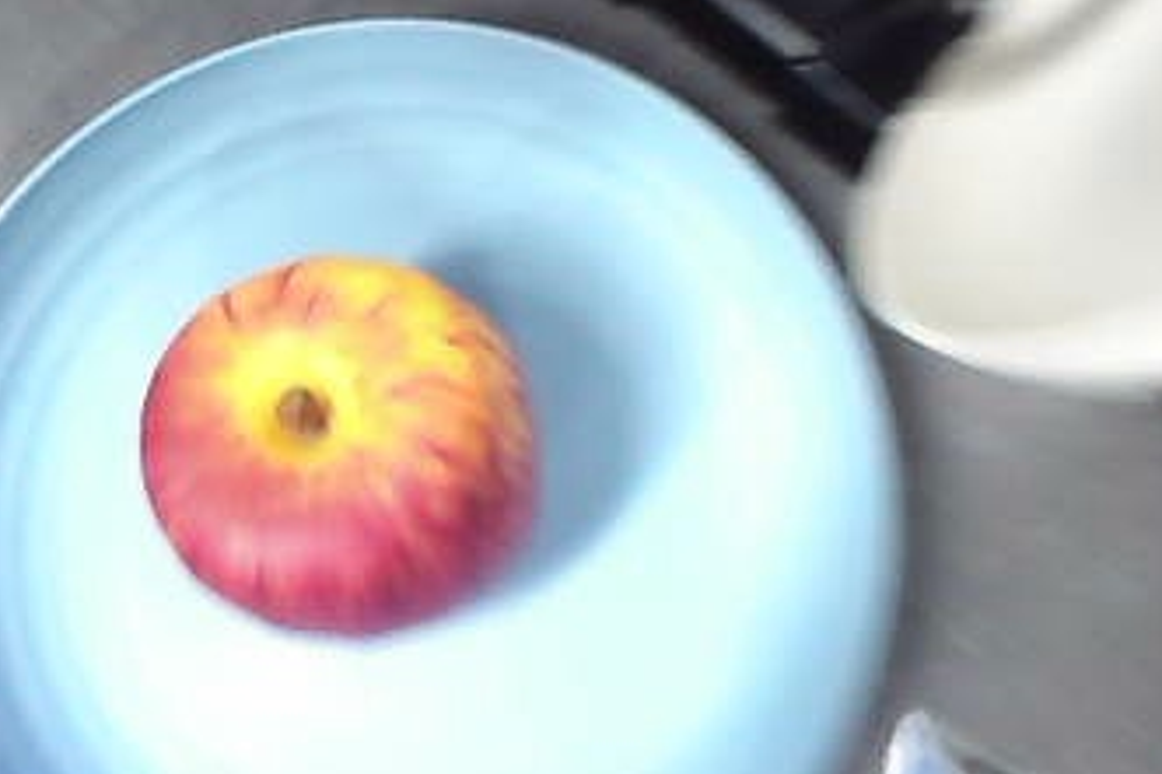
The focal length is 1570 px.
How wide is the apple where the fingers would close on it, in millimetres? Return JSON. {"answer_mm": 67}
